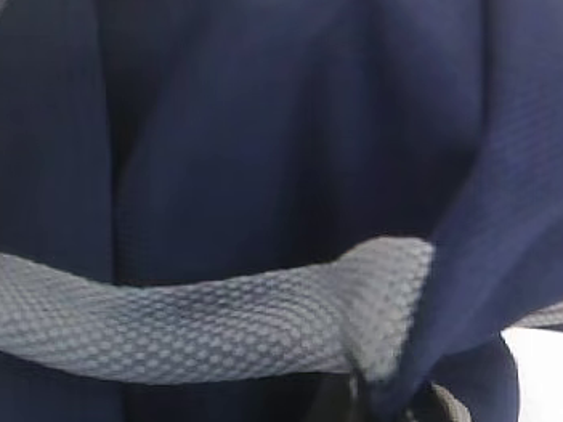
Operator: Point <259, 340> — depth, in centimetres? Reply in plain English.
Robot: 12 cm from the camera.
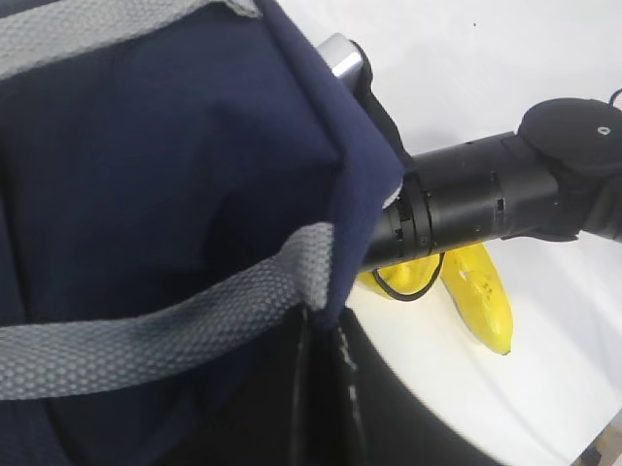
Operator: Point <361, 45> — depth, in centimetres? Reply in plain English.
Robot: 46 cm from the camera.
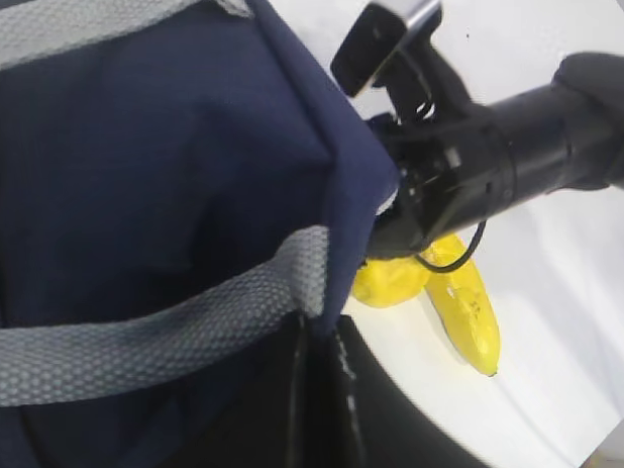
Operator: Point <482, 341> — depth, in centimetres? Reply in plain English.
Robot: 38 cm from the camera.
